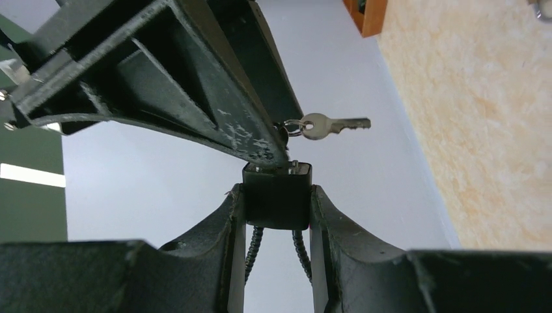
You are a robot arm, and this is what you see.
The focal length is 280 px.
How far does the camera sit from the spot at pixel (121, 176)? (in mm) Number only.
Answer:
760
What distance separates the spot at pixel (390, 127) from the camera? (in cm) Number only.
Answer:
71.8
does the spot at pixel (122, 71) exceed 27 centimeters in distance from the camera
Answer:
No
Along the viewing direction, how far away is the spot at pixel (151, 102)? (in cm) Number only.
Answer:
12.6
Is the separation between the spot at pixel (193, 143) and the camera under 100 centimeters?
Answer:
Yes
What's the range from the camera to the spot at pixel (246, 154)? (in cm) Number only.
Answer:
12.8
